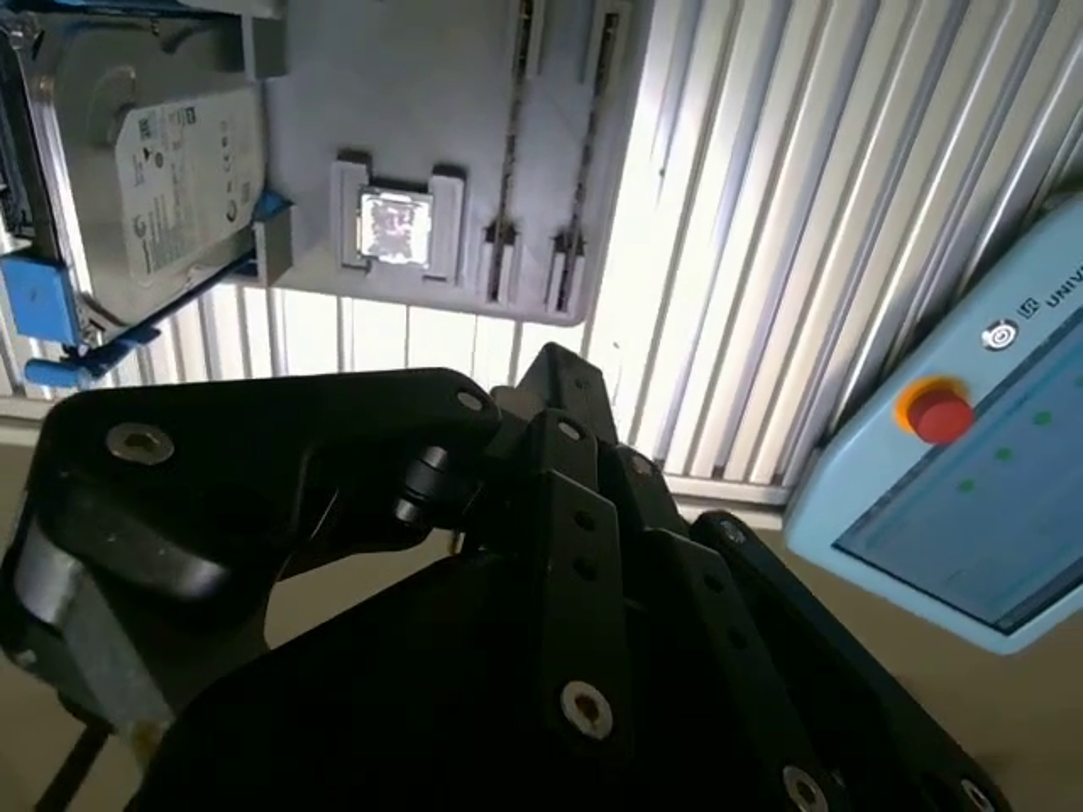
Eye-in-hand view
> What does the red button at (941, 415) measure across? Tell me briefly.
Just about 0.029 metres.
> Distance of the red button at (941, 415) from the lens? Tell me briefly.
Approximately 0.351 metres.
